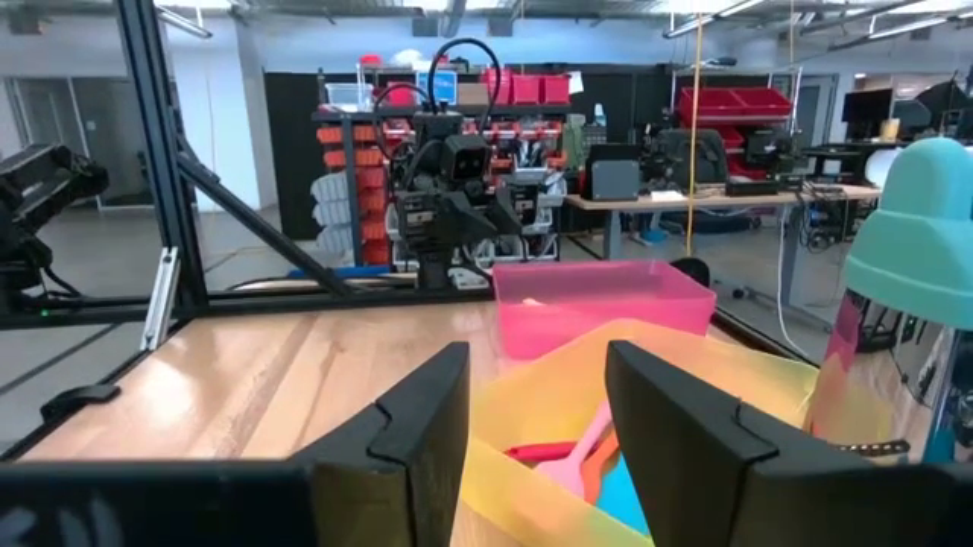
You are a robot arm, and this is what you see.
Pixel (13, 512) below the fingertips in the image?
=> yes
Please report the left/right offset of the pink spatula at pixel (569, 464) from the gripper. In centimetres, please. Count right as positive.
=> +4.9
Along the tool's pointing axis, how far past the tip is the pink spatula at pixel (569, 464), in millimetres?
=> 197
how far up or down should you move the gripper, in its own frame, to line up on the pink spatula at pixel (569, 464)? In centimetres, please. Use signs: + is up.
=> -20.3
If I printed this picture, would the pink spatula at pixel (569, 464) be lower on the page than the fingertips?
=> yes
